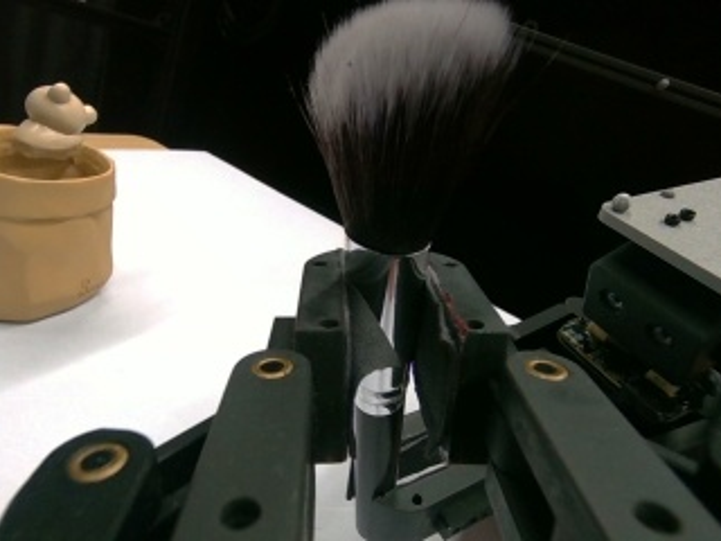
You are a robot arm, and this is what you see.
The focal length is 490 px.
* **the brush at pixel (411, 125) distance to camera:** 8 centimeters
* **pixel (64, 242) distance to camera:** 22 centimeters
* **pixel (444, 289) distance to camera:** 9 centimeters
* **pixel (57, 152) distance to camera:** 24 centimeters
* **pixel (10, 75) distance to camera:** 163 centimeters
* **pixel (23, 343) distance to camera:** 22 centimeters
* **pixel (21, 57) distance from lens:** 167 centimeters
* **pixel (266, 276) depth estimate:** 38 centimeters
